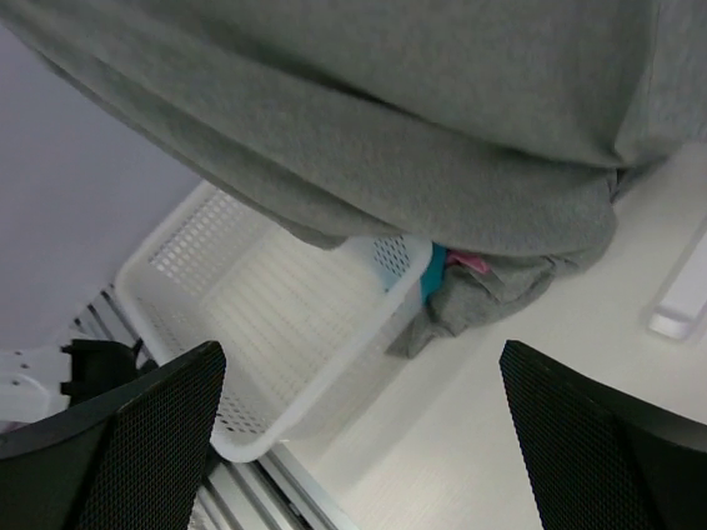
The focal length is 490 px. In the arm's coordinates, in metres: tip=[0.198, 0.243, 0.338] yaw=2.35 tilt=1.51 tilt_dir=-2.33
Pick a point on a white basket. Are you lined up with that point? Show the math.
White basket: pixel (305, 319)
Where the gripper would land if lowered straight down: (528, 529)
Offset right in the image: about -0.214 m
Offset up in the image: about 0.245 m
Image right, in the arm's axes = (cos(yaw), sin(yaw)) = (cos(2.35), sin(2.35)) = (-0.703, 0.711)
Image up, in the arm's axes = (-sin(yaw), cos(yaw)) = (-0.711, -0.703)
Move = offset right * image right + offset up * image up = -0.214 * (-0.703, 0.711) + 0.245 * (-0.711, -0.703) = (-0.024, -0.324) m
Target = tip + move = (0.198, 0.243) + (-0.024, -0.324) = (0.174, -0.081) m
Distance to move = sqrt((-0.024)^2 + (-0.324)^2) = 0.325 m
Lined up (within 0.02 m)? 0.325 >= 0.02, so no
